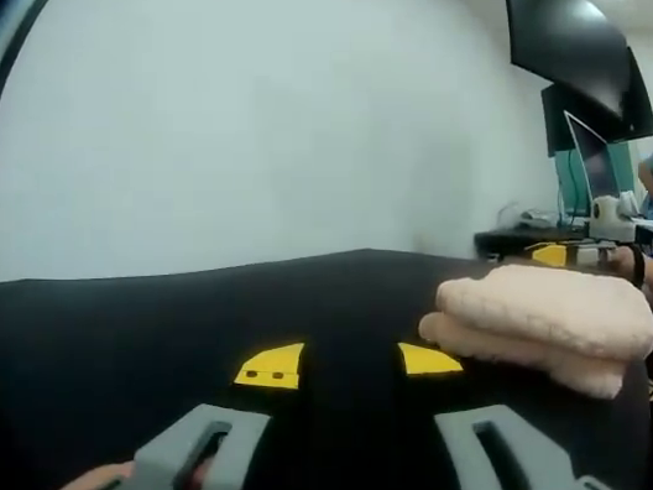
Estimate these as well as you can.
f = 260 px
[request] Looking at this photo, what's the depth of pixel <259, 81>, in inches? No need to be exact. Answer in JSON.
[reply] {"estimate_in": 23}
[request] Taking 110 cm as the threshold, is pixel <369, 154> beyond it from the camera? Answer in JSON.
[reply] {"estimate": false}
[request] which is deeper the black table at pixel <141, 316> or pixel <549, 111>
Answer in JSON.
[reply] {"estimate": "pixel <549, 111>"}
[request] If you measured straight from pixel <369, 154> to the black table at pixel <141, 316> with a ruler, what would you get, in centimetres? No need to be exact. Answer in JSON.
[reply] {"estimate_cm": 75}
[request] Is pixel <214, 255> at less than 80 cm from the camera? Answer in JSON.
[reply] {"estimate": true}
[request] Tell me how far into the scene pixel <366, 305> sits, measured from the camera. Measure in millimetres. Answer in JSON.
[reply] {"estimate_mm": 309}
